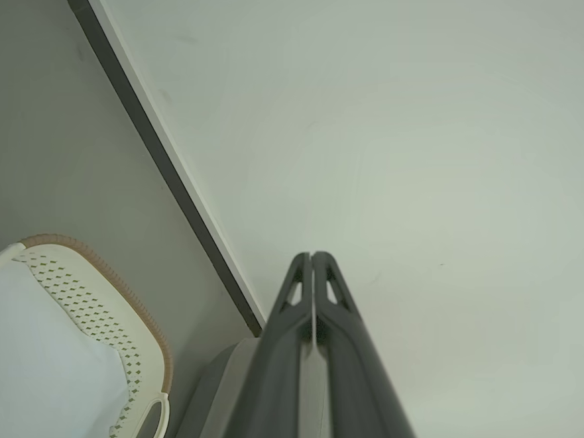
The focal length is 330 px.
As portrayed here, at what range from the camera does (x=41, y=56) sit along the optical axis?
0.54 metres

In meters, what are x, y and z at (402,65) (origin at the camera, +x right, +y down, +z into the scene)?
(0.195, -0.272, 0.574)

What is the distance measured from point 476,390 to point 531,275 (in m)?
0.50

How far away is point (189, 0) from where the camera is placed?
0.58 meters

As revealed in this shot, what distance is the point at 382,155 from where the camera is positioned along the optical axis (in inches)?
26.06

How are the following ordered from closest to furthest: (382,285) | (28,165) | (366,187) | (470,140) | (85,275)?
(85,275), (28,165), (470,140), (366,187), (382,285)

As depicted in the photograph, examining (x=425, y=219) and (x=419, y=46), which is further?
(x=425, y=219)

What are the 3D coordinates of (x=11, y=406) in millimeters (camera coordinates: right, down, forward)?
(-331, 221, 366)

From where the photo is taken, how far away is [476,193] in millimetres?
666

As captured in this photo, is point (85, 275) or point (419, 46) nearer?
point (85, 275)

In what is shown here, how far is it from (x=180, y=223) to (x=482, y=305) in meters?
0.80

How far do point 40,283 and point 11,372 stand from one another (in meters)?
0.11

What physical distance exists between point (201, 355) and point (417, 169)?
66.0 cm

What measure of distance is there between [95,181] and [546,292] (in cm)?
103.3

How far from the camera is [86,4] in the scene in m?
0.60

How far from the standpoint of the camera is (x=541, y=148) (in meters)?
0.60

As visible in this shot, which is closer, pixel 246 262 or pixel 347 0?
pixel 347 0

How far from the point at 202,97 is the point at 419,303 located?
727 millimetres

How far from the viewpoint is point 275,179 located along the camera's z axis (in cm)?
73.4

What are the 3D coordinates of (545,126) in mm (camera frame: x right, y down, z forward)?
(469, -173, 578)

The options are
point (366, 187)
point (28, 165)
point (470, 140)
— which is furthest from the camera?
point (366, 187)

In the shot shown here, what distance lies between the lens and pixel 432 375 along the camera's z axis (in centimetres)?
99.5

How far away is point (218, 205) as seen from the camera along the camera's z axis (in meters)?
0.80
